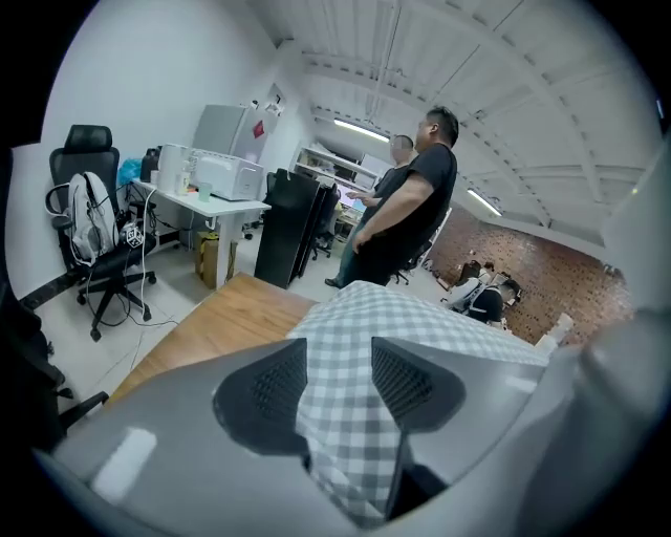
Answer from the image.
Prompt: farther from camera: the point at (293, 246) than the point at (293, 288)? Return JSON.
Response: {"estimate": false}

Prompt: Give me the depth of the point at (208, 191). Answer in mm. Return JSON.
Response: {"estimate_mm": 622}

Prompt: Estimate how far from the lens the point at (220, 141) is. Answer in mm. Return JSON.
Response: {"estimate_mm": 857}

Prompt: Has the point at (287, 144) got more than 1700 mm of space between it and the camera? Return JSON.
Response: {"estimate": true}

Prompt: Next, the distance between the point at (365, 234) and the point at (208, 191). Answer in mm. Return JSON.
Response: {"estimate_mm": 809}

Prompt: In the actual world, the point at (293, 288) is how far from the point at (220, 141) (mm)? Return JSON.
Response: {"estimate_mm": 1476}

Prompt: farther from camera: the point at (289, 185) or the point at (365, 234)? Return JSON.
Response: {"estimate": "point at (289, 185)"}

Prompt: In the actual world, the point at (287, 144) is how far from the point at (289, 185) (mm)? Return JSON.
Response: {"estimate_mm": 2231}

